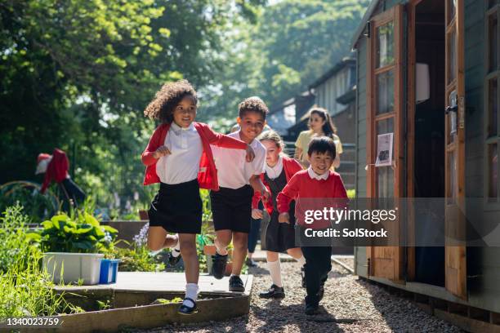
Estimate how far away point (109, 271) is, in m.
6.570
